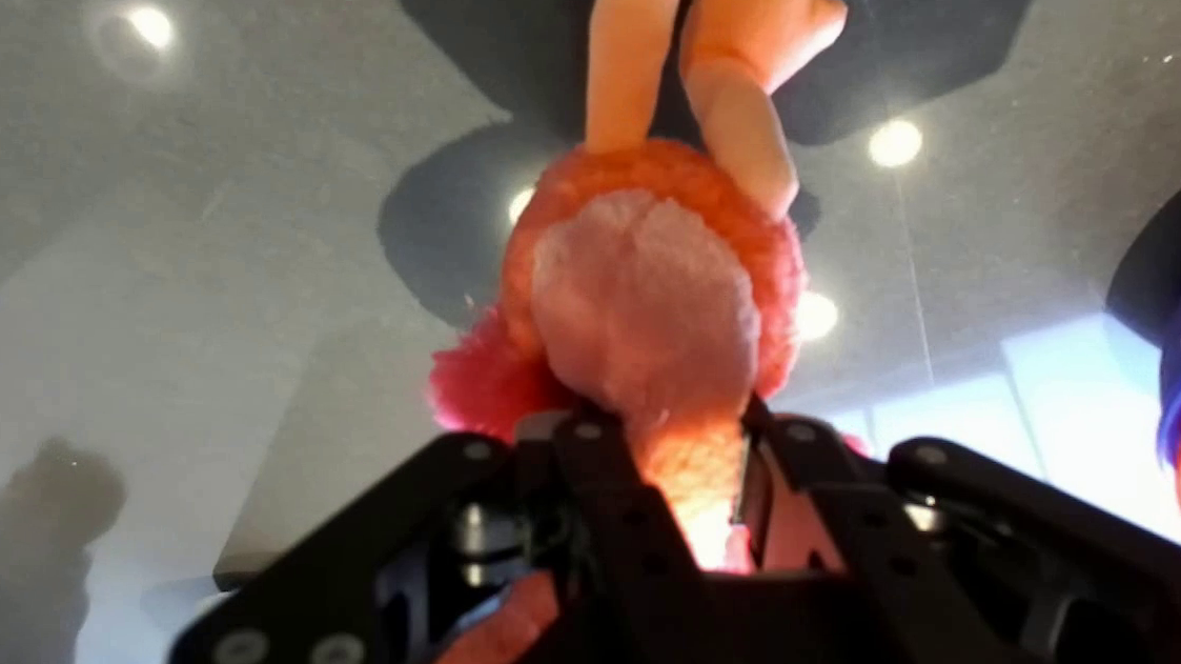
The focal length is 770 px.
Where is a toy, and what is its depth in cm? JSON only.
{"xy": [637, 322], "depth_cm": 14.3}
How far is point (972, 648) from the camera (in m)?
0.074
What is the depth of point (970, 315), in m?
0.238
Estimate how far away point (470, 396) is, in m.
0.165
